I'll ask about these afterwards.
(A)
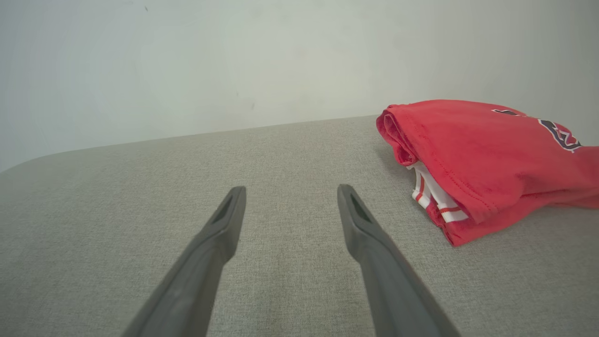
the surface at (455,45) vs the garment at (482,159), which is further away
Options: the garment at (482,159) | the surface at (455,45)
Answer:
the surface at (455,45)
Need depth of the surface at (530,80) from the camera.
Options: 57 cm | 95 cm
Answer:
57 cm
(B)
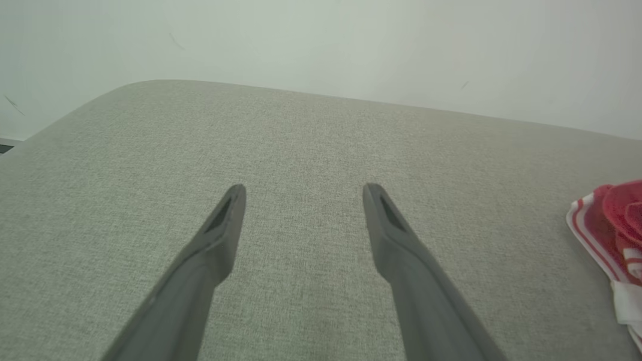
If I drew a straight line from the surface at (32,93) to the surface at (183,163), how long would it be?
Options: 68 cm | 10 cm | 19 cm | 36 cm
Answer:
68 cm
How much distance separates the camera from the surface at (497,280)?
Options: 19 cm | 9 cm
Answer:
19 cm
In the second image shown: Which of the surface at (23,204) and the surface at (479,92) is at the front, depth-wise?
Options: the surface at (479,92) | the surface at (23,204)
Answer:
the surface at (23,204)
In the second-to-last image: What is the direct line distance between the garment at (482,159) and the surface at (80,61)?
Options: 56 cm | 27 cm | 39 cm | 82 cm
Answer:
82 cm
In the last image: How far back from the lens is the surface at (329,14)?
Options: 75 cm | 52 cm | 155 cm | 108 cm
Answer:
52 cm
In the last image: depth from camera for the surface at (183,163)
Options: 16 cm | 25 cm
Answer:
25 cm
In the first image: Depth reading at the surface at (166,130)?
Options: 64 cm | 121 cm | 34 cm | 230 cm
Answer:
64 cm
